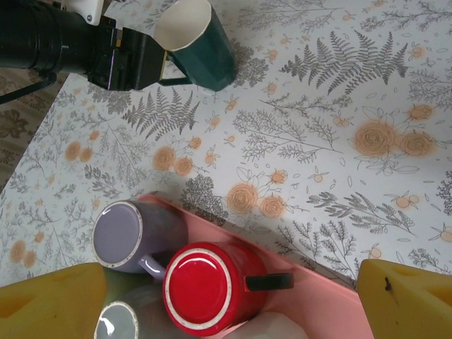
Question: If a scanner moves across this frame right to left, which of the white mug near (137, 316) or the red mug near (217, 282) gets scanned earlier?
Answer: The red mug

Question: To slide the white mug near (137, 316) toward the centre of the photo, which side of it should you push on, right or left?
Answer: Left

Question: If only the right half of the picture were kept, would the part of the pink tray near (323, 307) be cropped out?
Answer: No

